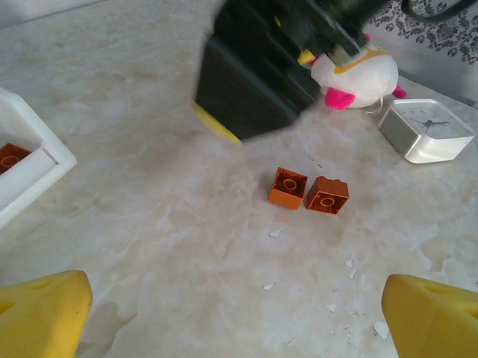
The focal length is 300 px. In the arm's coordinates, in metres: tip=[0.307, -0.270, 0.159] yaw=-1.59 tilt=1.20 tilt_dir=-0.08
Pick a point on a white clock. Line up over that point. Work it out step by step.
White clock: pixel (425, 131)
Going straight down, the gripper lands: below the image
Gap right in the image ~ 0.251 m
Gap up in the image ~ 0.253 m
Image right, in the arm's axes = (cos(yaw), sin(yaw)) = (cos(-1.59), sin(-1.59)) = (-0.019, -1.000)
Image up, in the arm's axes = (-sin(yaw), cos(yaw)) = (1.000, -0.019)
Move = gap right * image right + gap up * image up = 0.251 * (-0.019, -1.000) + 0.253 * (1.000, -0.019) = (0.248, -0.256) m
Goal = tip + move = (0.307, -0.270) + (0.248, -0.256) = (0.555, -0.526) m
Length of the move = sqrt(0.248**2 + (-0.256)**2) = 0.356 m
Already lined up (within 0.02 m)? 0.356 >= 0.02, so no
